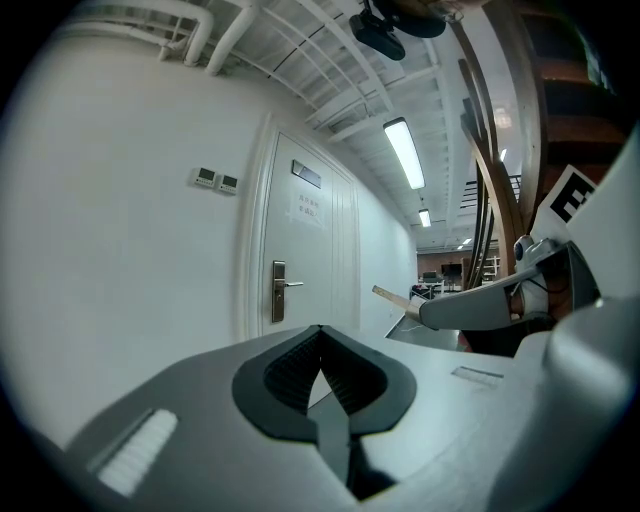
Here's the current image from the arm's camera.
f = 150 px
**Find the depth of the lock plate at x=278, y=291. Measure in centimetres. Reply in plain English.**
From the lens, the lock plate at x=278, y=291 is about 75.9 centimetres away.

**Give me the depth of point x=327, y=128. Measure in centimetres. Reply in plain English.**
Looking through the camera, point x=327, y=128 is about 126.2 centimetres away.

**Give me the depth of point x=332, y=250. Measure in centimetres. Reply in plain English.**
In this image, the depth of point x=332, y=250 is roughly 113.6 centimetres.

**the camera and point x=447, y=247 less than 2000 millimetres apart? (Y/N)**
N

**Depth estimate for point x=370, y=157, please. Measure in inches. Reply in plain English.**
From where the picture was taken, point x=370, y=157 is about 67.4 inches away.

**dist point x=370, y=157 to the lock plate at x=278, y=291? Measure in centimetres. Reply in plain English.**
The estimated distance from the lock plate at x=278, y=291 to point x=370, y=157 is 191.3 centimetres.

